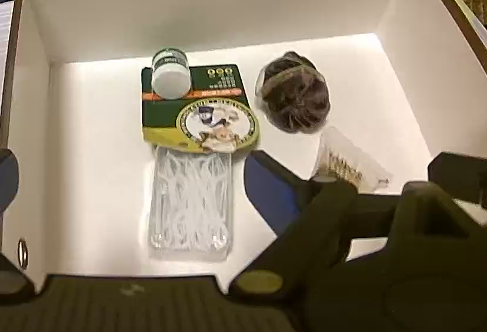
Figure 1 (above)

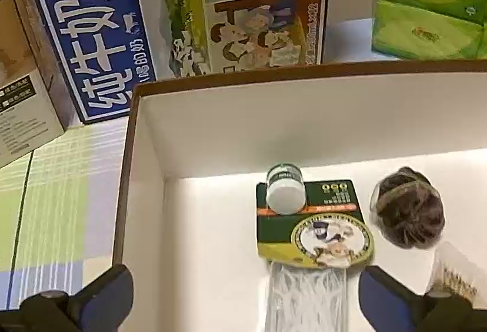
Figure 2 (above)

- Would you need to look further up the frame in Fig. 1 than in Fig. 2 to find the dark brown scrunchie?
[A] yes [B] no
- [A]
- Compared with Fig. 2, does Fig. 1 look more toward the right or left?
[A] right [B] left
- [A]
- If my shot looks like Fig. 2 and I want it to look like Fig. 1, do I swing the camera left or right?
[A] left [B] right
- [B]
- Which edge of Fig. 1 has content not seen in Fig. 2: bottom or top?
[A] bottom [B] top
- [A]
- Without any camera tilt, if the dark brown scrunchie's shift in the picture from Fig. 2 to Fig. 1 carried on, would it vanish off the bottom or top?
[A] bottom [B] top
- [B]
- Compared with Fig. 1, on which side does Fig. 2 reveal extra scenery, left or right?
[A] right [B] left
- [B]
